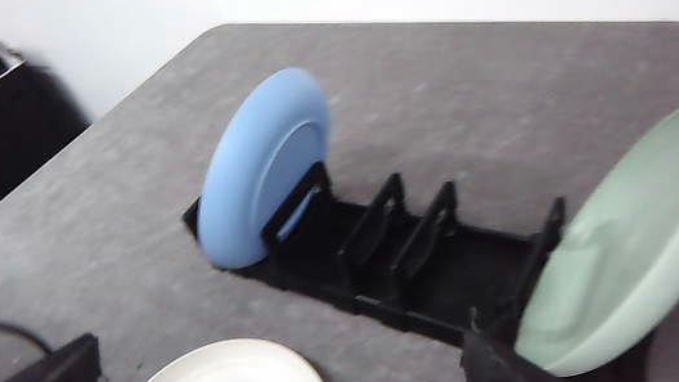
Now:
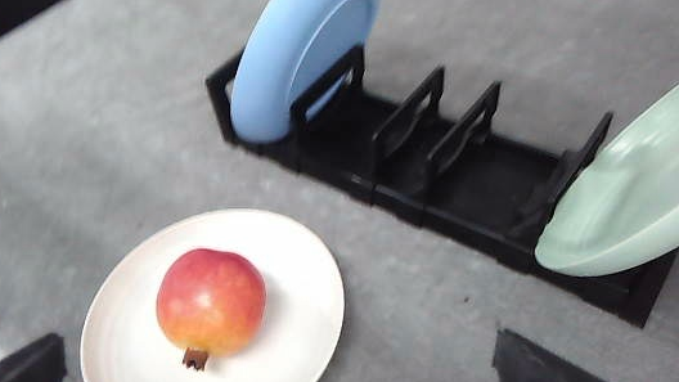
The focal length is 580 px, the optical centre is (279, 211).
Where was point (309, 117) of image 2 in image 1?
[283, 236]
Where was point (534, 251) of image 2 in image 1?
[514, 348]
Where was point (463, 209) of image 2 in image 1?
[443, 306]
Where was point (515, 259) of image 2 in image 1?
hidden
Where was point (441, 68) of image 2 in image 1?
[396, 173]
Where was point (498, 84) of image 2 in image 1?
[450, 181]
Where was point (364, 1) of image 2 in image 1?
[312, 127]
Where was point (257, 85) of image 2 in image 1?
[223, 223]
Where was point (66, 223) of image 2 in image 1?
hidden
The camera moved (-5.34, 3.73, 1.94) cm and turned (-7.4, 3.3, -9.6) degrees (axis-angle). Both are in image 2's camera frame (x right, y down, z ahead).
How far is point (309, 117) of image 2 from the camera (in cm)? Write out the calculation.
Match in image 1: (283, 236)
Lens distortion: small
Corrected for the turn = (283, 236) rotated by (7.4, -3.3, 9.6) degrees = (252, 159)
Disparity in x = 252 - 309 = -57 px
Pixels from centre = 252 - 279 = -27 px
Depth = (focal length * move right - pixels from centre * move ahead) / disparity = (580 * (-5.34) - (-27) * 1.94) / (-57) = (-3097.2 - (-52.38)) / (-57) = -3044.82 / (-57) = 53.4 cm
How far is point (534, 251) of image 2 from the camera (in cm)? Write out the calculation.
Match in image 1: (514, 348)
Lens distortion: small
Corrected for the turn = (514, 348) rotated by (7.4, -3.3, 9.6) degrees = (452, 302)
Disparity in x = 452 - 534 = -82 px
Pixels from centre = 452 - 279 = 173 px
Depth = (focal length * move right - pixels from centre * move ahead) / disparity = (580 * (-5.34) - 173 * 1.94) / (-82) = (-3097.2 - 335.62) / (-82) = -3432.82 / (-82) = 41.9 cm
